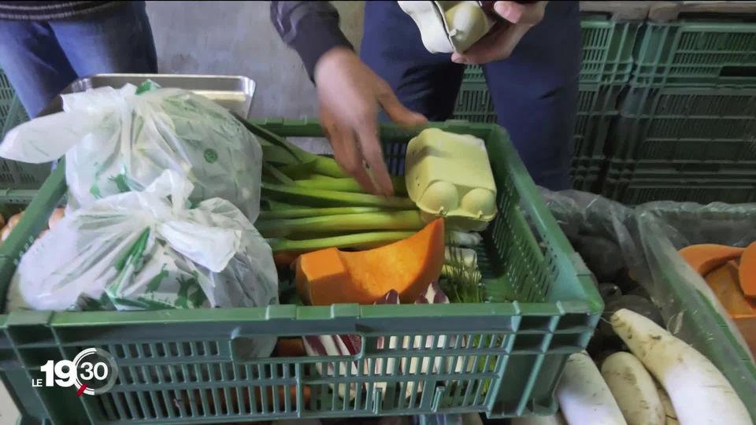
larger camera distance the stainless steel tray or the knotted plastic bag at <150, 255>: The stainless steel tray
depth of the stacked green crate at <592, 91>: 6 feet
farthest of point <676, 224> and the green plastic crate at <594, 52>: The green plastic crate at <594, 52>
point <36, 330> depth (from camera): 4 feet
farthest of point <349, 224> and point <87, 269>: Point <349, 224>
